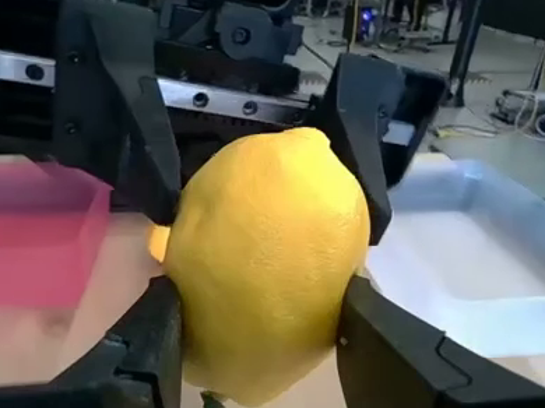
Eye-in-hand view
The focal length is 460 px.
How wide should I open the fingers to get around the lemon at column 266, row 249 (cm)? Best guess: 4.2 centimeters.
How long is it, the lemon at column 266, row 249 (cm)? That's around 6.6 centimeters.
